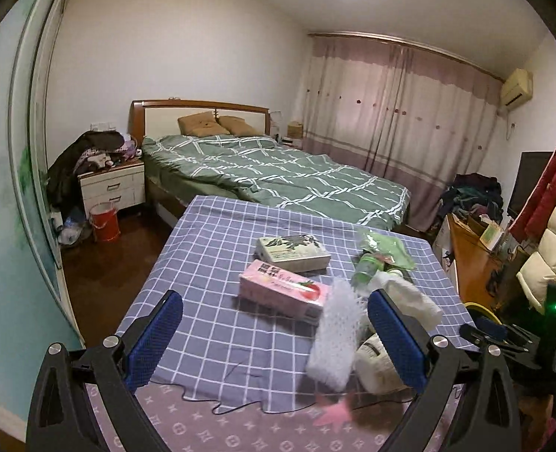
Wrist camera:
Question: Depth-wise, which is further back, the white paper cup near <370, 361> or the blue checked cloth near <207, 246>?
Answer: blue checked cloth

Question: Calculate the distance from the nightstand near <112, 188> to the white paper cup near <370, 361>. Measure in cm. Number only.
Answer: 197.0

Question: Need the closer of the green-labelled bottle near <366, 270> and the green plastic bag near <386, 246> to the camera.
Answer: green-labelled bottle

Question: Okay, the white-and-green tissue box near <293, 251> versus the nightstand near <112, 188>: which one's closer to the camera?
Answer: white-and-green tissue box

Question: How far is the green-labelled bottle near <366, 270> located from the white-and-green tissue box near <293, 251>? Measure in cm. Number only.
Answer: 13.1

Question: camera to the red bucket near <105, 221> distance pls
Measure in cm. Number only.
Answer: 135.5

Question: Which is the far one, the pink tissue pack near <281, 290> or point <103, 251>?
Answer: point <103, 251>

